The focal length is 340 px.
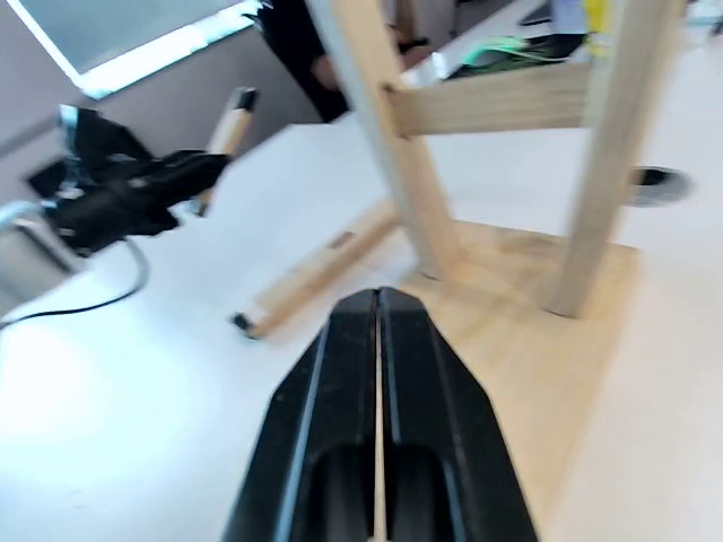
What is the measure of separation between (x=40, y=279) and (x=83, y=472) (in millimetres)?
156

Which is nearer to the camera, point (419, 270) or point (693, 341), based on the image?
point (693, 341)

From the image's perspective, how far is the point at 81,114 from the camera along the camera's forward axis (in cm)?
28.1

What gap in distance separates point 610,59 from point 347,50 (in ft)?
0.419

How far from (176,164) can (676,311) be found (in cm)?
38.4

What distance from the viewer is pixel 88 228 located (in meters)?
0.278

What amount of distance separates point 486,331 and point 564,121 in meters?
0.114

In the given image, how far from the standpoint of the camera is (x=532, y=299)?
0.210 m

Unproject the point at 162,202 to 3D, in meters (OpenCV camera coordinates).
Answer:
(-0.181, -0.075, 0.304)

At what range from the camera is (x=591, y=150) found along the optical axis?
138 mm

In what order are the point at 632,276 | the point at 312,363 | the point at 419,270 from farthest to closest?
the point at 419,270 > the point at 632,276 > the point at 312,363

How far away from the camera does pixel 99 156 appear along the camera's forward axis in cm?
28.8

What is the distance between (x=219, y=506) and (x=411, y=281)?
0.194 m

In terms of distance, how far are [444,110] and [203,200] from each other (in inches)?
9.93

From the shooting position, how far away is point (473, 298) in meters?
0.228

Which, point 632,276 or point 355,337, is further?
point 632,276

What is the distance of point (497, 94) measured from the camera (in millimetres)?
162

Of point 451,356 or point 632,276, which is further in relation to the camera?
point 632,276

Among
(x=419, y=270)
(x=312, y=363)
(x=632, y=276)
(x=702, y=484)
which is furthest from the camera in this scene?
(x=419, y=270)

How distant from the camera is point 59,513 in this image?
0.251 metres

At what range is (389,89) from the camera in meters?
0.199

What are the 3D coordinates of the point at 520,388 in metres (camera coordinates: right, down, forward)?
(0.078, 0.051, 0.174)

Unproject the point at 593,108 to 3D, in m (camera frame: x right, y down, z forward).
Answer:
(0.087, -0.069, 0.132)
